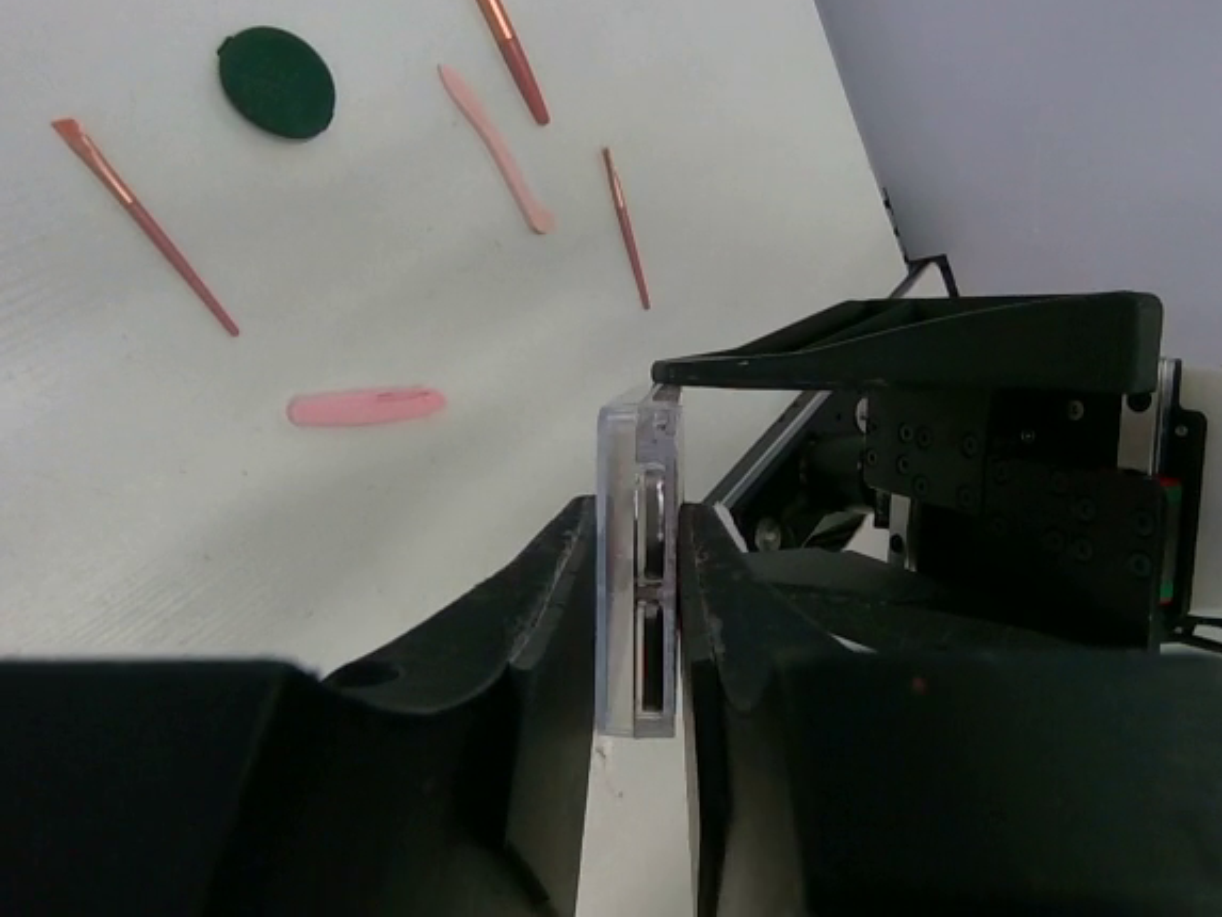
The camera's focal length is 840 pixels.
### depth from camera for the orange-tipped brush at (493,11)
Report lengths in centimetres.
46.4 centimetres.

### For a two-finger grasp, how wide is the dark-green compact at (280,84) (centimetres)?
5.1 centimetres, roughly.

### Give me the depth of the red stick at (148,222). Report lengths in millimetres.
It's about 345 millimetres away.

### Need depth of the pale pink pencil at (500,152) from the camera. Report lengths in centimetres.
Close to 46.9 centimetres.

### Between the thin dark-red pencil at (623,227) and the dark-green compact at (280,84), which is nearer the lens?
I'd say the dark-green compact.

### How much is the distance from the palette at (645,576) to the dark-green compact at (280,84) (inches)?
Looks like 14.0 inches.

